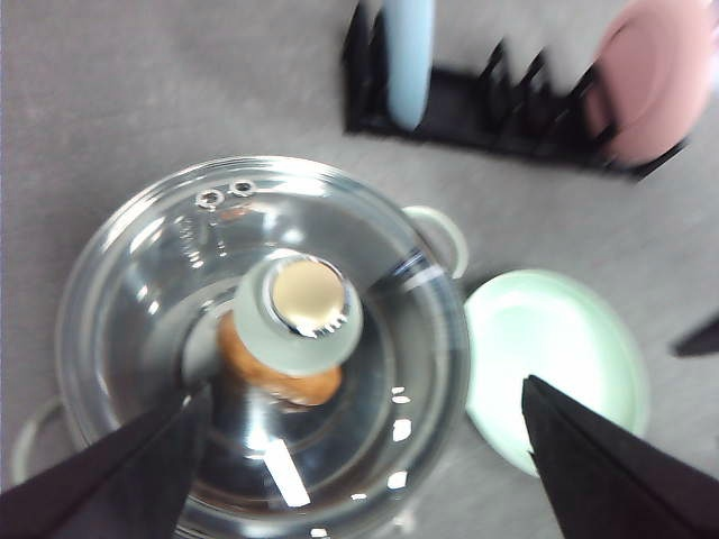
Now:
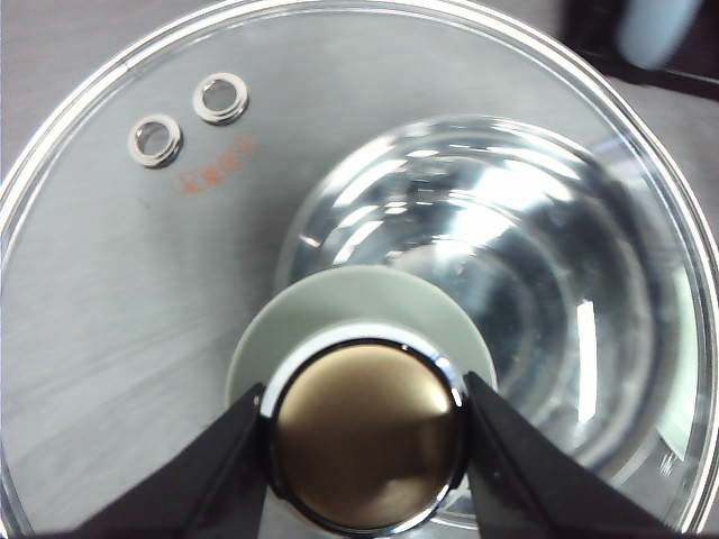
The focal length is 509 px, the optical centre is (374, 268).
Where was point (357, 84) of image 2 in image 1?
[157, 157]
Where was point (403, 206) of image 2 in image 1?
[202, 257]
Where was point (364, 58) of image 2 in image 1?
[162, 134]
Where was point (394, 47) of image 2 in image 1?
[192, 124]
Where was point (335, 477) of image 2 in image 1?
on the gripper
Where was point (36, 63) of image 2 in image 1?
out of view
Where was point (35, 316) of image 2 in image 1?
out of view
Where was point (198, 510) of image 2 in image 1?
on the gripper
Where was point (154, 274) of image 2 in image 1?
out of view
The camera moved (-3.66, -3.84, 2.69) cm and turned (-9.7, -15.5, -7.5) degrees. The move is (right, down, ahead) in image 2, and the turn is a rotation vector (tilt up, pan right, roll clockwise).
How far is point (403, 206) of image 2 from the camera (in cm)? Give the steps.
In image 1: (202, 257)
Lens distortion: small
Corrected for the turn = (202, 257) rotated by (9.7, 15.5, 7.5) degrees = (352, 159)
Parallax in x = 352 - 403 = -51 px
Pixels from centre = 352 - 374 = -22 px
Depth = (focal length * move right - pixels from centre * move ahead) / parallax = (509 * (-3.66) - (-22) * 2.69) / (-51) = (-1862.94 - (-59.18)) / (-51) = -1803.76 / (-51) = 35.4 cm
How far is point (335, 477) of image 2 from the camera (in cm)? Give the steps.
In image 1: it moves with the camera, so can't triangulate
Depth by eye ~ 8.4 cm
